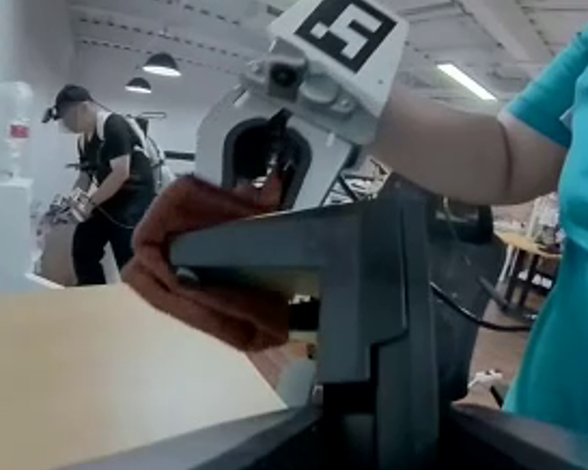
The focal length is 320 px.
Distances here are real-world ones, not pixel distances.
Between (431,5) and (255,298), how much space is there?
4006 millimetres

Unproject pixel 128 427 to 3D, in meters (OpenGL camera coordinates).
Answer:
(-0.246, -0.266, -0.412)

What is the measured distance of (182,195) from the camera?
167 millimetres

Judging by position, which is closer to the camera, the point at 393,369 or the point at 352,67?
the point at 393,369

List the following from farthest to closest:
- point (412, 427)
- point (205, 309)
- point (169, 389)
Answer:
point (169, 389)
point (205, 309)
point (412, 427)

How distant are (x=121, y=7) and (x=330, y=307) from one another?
5959 mm

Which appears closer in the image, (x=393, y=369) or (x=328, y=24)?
(x=393, y=369)

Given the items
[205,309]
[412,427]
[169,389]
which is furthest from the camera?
[169,389]

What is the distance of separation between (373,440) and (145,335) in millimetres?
668

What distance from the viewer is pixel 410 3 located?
3.021 metres

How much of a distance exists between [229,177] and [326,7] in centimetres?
13.1

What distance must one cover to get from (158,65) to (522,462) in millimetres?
5203

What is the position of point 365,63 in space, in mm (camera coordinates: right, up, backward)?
(41, 109, -190)

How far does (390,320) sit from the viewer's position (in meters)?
0.091

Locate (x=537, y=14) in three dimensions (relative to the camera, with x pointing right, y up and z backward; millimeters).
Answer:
(2229, 2230, -2268)

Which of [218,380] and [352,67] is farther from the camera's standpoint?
[218,380]

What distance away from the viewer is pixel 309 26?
19.3cm

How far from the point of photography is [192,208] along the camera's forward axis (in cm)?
16.9

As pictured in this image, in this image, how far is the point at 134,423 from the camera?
0.422 meters

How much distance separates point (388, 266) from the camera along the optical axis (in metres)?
0.096

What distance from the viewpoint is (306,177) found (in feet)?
0.618

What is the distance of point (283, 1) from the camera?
331.7 cm
